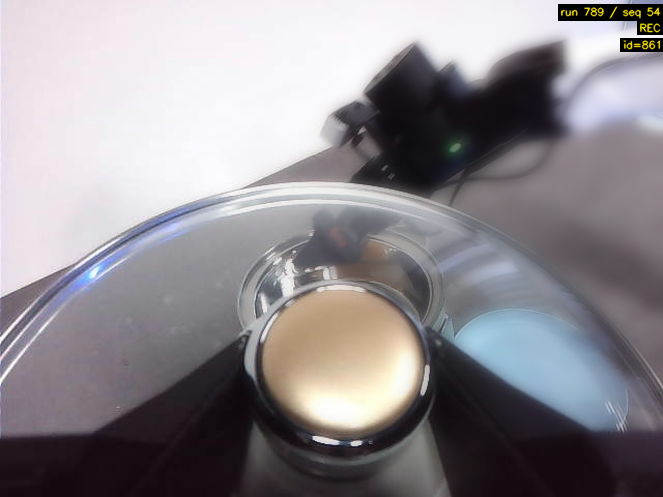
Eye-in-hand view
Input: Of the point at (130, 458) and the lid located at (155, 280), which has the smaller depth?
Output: Should be the point at (130, 458).
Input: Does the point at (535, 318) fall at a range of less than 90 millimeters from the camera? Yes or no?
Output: no
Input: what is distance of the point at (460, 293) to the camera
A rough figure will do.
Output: Roughly 182 millimeters from the viewpoint.
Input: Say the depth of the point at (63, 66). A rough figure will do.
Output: About 686 millimeters from the camera.
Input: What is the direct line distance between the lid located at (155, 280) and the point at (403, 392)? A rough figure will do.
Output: The distance is about 112 millimeters.
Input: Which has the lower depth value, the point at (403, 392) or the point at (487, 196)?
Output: Pretty sure it's the point at (403, 392).
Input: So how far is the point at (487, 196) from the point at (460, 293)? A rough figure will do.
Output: Roughly 709 millimeters in a straight line.
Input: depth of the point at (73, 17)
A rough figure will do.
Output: The camera is 663 millimeters from the point at (73, 17).
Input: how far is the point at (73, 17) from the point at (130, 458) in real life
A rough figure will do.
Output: About 778 millimeters apart.
